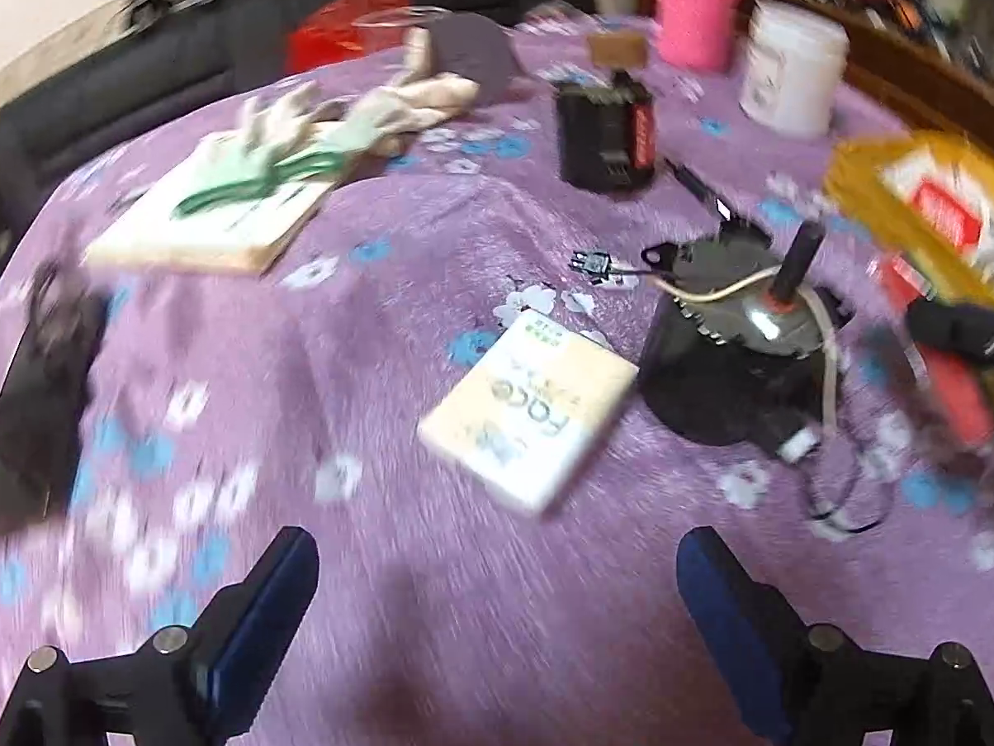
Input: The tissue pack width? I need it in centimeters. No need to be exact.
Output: Close to 5 centimeters.
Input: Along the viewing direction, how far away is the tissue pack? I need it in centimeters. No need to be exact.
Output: The depth is 16 centimeters.
